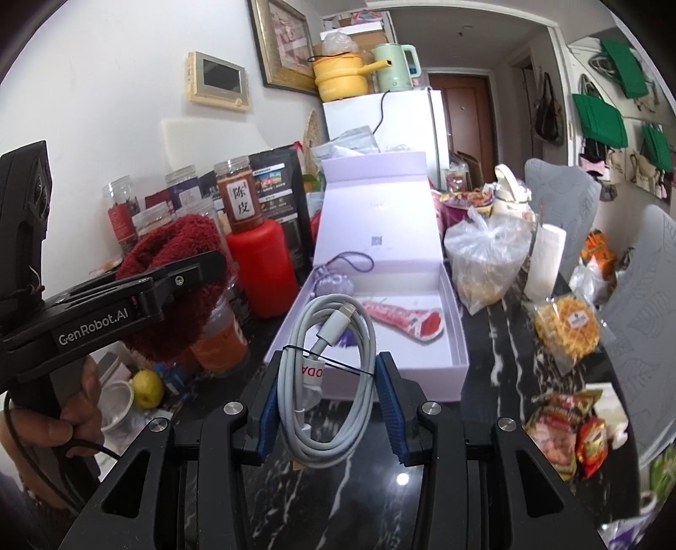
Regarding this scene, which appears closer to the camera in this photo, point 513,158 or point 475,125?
point 513,158

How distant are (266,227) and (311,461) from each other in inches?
14.05

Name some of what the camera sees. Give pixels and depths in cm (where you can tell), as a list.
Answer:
- coiled white cable (330, 372)
- purple tasselled sachet (334, 284): 41.6 cm
- open lavender box (461, 339): 26.2 cm
- black marble counter (499, 339): 30.7 cm

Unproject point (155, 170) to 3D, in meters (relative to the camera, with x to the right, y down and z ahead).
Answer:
(-0.346, -0.231, 0.384)

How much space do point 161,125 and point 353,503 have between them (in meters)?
0.678

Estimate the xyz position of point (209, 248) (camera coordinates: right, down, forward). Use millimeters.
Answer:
(-77, -26, 149)

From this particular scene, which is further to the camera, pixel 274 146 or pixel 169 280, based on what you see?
pixel 274 146

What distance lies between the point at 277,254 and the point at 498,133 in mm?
3862

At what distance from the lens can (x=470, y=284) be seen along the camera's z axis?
363 mm

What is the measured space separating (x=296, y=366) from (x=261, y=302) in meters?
0.343

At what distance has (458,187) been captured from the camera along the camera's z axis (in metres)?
0.762

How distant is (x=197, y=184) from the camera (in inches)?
14.69

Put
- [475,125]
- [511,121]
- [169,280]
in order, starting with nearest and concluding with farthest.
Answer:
[169,280] → [511,121] → [475,125]

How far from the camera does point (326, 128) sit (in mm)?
1134

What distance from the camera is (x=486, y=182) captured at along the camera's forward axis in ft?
10.385

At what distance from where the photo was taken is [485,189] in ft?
2.027

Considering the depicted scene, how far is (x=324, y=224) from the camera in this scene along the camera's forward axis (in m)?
0.494

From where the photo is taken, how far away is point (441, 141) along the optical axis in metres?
0.887
